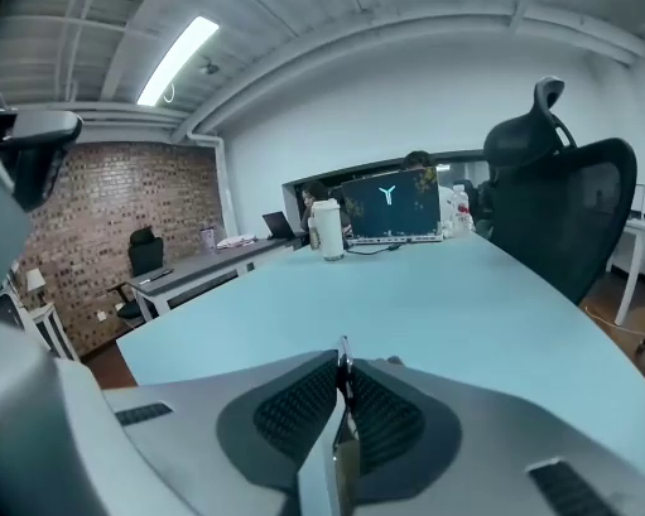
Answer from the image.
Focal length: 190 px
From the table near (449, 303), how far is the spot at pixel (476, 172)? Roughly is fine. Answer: Close to 1892 millimeters.
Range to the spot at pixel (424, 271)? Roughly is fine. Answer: The camera is 383 millimeters from the spot at pixel (424, 271).
